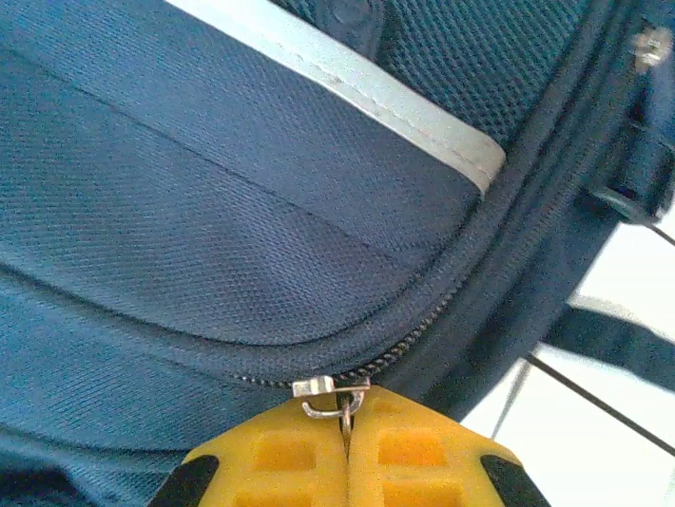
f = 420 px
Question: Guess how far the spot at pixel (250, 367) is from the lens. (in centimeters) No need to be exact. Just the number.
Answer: 8

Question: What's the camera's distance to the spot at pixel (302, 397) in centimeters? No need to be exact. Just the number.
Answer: 8

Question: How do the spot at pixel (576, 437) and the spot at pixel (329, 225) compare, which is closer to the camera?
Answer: spot at pixel (329, 225)

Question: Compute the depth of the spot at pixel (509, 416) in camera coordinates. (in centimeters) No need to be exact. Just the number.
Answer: 20

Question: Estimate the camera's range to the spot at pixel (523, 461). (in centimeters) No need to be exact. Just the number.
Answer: 19

